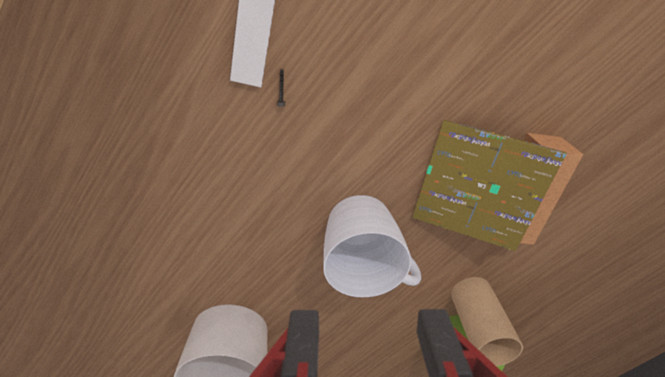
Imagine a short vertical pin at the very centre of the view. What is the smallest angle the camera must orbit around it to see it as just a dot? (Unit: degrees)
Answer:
33
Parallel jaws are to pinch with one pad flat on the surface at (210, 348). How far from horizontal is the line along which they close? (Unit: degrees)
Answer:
2
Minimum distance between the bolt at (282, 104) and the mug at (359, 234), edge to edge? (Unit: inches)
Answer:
4.7
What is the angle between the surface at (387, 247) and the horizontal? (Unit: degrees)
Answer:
81
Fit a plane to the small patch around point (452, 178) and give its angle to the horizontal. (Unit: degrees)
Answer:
23
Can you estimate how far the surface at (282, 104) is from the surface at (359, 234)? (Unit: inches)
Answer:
5.4
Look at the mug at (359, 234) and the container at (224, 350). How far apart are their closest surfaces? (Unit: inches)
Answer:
5.8
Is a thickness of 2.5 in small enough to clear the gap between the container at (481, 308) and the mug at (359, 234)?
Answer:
yes
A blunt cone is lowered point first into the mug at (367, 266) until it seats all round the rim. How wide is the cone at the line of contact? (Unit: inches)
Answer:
3.2
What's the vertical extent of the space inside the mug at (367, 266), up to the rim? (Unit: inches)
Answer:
2.8
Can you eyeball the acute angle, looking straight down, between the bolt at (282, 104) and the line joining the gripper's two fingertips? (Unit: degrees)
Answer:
84
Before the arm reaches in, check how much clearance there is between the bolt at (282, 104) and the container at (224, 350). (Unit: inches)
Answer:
10.9
